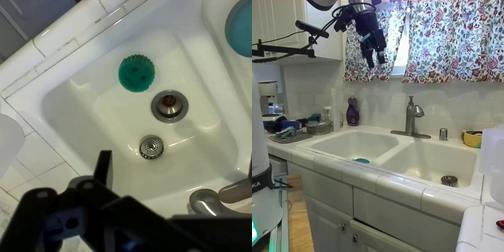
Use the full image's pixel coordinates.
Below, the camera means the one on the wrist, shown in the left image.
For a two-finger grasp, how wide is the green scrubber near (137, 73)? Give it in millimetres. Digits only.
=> 100
